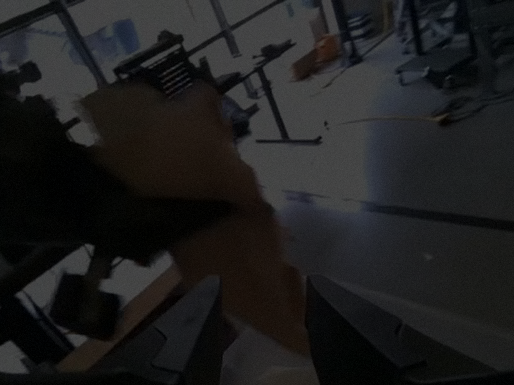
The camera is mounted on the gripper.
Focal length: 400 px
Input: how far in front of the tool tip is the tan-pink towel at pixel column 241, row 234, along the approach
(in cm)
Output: 14 cm
